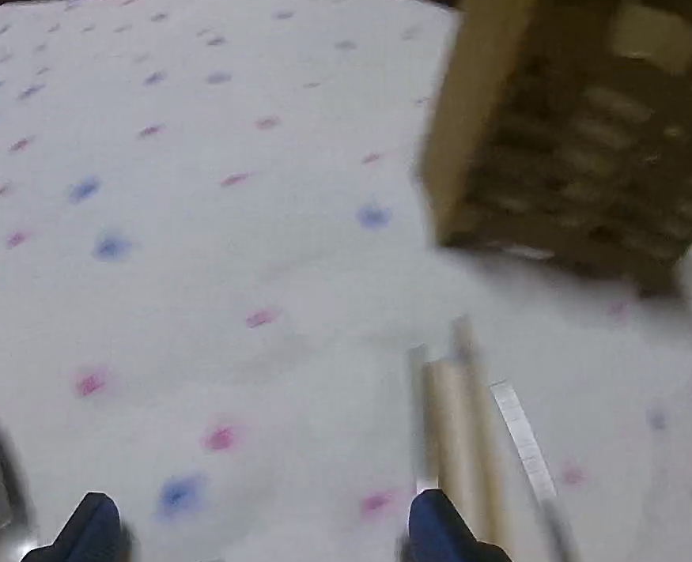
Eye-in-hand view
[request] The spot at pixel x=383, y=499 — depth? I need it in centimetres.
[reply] 13 cm
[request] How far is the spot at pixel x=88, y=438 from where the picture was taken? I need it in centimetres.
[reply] 13 cm
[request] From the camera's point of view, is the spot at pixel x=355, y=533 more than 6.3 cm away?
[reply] yes
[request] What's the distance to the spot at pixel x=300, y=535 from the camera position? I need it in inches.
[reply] 5 in
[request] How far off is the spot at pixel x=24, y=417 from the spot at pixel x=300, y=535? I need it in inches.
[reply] 4 in
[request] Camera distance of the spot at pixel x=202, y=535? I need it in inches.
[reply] 5 in
